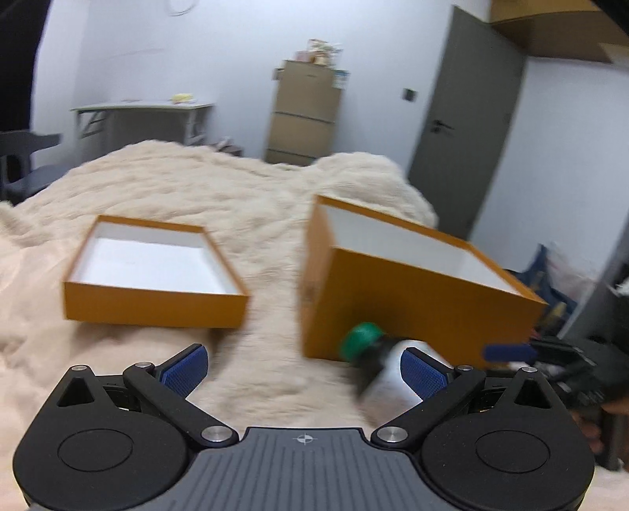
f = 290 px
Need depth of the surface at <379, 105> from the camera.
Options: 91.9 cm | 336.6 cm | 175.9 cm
175.9 cm
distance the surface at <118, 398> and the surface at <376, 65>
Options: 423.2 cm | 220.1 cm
220.1 cm
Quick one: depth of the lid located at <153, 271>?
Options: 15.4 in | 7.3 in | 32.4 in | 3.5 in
15.4 in
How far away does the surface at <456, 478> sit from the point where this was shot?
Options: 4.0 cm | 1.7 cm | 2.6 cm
4.0 cm
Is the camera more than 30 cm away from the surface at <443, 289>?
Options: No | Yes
No
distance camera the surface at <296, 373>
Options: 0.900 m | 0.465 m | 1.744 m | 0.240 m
0.240 m
